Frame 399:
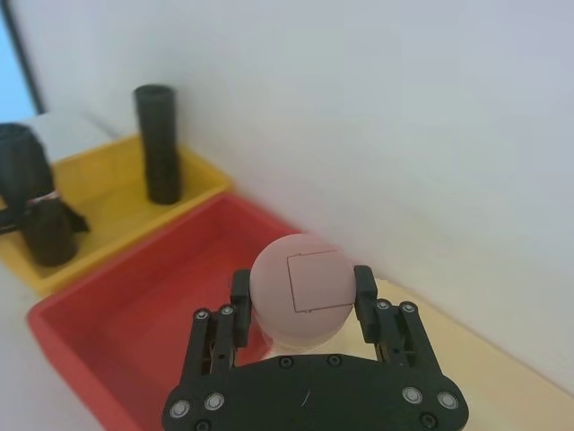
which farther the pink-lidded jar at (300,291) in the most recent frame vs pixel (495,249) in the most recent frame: Pixel (495,249) in the most recent frame.
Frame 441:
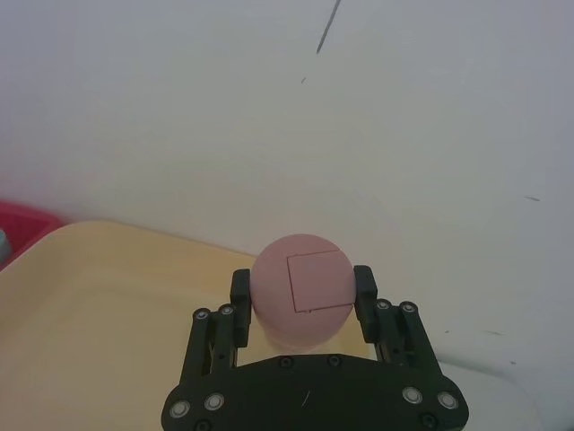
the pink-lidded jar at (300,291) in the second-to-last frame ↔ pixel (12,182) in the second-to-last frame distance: 31.3 cm.
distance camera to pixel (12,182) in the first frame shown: 32.3 cm.
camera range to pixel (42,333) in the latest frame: 35.5 cm.
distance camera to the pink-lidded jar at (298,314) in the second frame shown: 15.7 cm.
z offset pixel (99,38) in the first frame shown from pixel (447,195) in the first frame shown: 23.6 cm.
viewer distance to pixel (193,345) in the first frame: 13.4 cm.
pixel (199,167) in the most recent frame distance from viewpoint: 34.8 cm.
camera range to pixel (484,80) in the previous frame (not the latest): 22.8 cm.
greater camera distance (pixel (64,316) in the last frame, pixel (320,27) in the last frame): Pixel (64,316) in the last frame.
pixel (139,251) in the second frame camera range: 40.4 cm.
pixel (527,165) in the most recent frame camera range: 27.9 cm.
